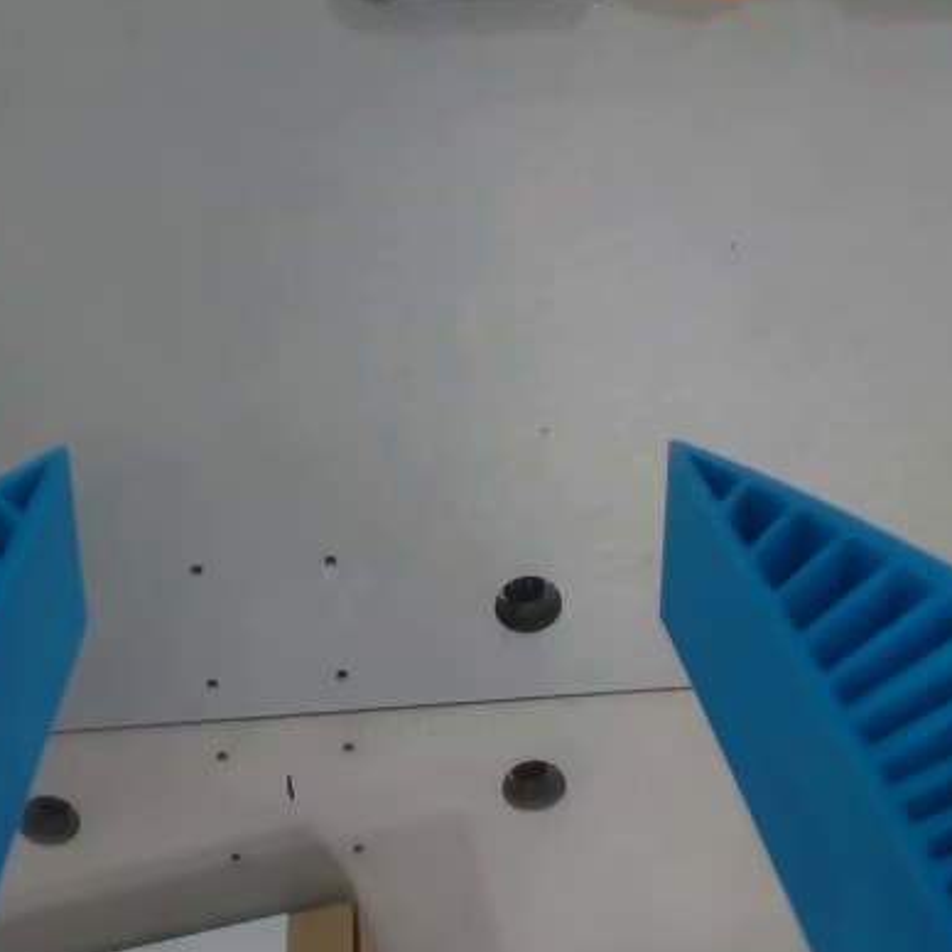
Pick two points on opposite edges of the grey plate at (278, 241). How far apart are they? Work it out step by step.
Actual span ~ 18.9 cm
Edges: (358, 1), (358, 707)
Span in pixels = 707 - 1 = 706 px
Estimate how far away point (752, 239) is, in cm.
35.7
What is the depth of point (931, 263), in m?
0.361
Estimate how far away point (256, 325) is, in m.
0.365
